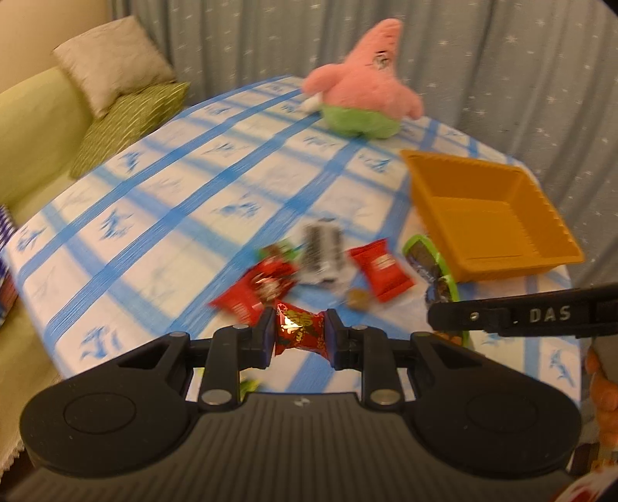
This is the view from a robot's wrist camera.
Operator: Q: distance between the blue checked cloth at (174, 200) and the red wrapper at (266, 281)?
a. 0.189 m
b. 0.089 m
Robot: a
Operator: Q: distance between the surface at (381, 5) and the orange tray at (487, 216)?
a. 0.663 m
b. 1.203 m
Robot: a
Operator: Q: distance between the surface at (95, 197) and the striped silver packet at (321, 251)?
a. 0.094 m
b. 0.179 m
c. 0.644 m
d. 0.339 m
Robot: d
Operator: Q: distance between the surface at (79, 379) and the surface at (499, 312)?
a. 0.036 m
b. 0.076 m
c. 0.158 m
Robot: c
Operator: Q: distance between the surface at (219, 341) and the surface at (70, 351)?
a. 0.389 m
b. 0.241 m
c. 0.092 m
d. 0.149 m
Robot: b
